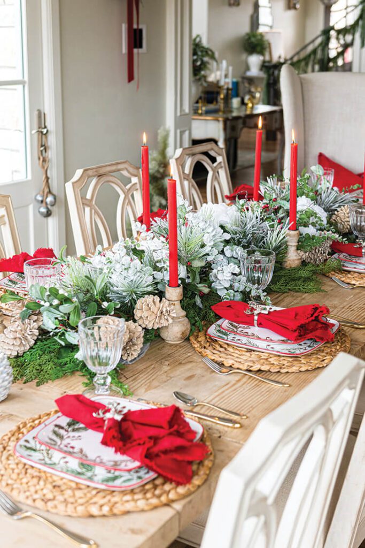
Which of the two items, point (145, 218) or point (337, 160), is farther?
point (337, 160)

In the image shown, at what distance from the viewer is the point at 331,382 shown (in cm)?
67

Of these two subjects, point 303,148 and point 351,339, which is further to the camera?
point 303,148

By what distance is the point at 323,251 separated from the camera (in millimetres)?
1759

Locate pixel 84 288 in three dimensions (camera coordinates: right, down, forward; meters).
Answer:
(-0.19, 0.03, 1.25)

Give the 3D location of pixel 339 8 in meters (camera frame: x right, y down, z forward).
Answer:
(2.60, -4.39, 10.50)

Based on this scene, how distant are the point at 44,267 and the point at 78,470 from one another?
629 mm

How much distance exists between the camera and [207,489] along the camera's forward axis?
82 centimetres

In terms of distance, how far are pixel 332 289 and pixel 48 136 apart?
1.94 metres

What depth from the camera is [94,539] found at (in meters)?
0.71

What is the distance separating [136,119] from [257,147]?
209cm

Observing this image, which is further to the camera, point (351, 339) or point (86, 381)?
point (351, 339)

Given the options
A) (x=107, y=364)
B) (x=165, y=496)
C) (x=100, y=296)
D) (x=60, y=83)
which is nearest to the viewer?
(x=165, y=496)

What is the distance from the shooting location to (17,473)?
0.82 meters

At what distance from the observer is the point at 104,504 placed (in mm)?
759

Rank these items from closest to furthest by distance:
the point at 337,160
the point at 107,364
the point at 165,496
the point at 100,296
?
the point at 165,496 → the point at 107,364 → the point at 100,296 → the point at 337,160

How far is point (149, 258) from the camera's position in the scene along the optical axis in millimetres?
1366

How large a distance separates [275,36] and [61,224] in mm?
7152

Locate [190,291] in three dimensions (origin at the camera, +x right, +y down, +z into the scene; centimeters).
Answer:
(2, 4, 139)

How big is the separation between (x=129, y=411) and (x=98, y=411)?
50mm

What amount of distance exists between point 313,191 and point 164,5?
2.34 meters

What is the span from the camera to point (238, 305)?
135cm

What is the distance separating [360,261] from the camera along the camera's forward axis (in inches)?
70.6
